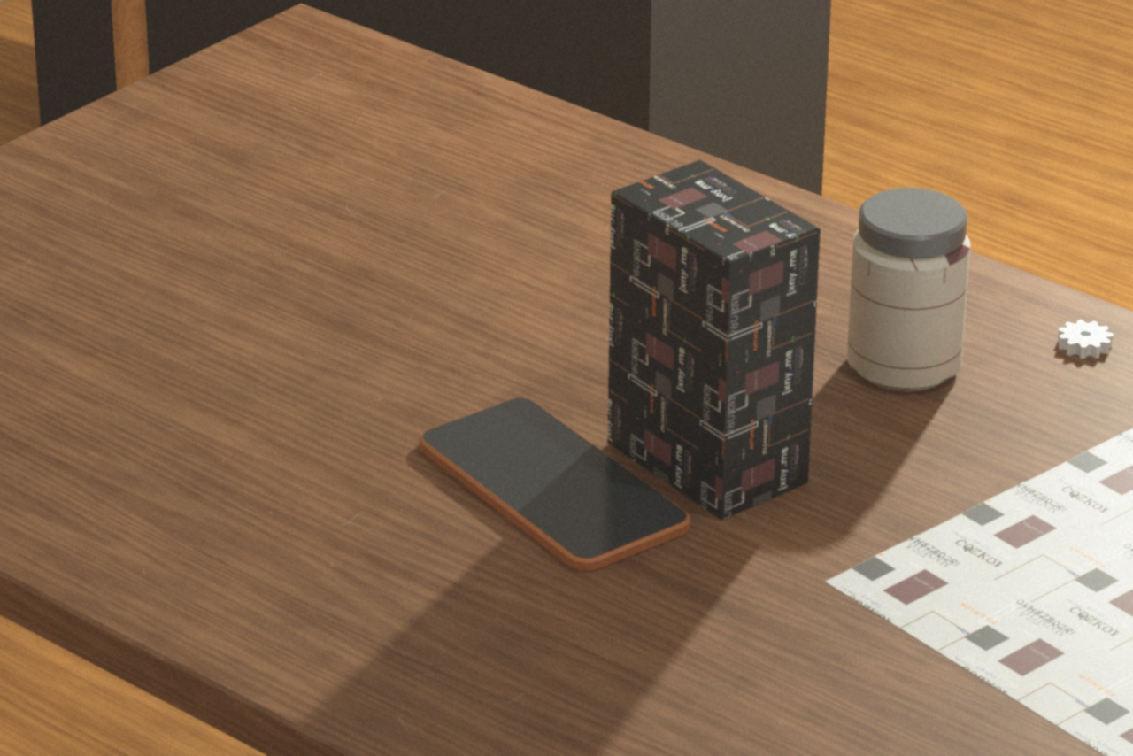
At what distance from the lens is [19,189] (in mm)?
2273

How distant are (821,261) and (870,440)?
0.678 ft

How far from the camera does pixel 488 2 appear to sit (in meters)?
3.055

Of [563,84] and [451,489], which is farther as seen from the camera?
[563,84]

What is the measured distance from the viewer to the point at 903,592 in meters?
1.892

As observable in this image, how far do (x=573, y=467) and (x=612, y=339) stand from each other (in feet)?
0.241

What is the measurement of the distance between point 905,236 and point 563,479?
9.34 inches

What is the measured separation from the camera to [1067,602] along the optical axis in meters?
1.885

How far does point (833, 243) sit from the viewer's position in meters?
2.220

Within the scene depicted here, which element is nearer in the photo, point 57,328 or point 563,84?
point 57,328

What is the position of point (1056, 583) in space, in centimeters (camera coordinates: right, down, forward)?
(25.7, 10.8, 190.0)

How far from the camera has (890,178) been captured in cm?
359.8

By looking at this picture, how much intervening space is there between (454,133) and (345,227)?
0.471ft

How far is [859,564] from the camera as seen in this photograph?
191.5cm

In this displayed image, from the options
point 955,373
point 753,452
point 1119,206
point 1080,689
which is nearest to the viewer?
point 1080,689

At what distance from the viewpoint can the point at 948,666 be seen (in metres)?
1.836

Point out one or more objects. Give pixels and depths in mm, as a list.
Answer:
- box [712,336]: 1902 mm
- phone [554,484]: 1965 mm

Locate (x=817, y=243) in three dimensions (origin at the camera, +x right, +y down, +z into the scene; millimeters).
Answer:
(132, -71, 1905)
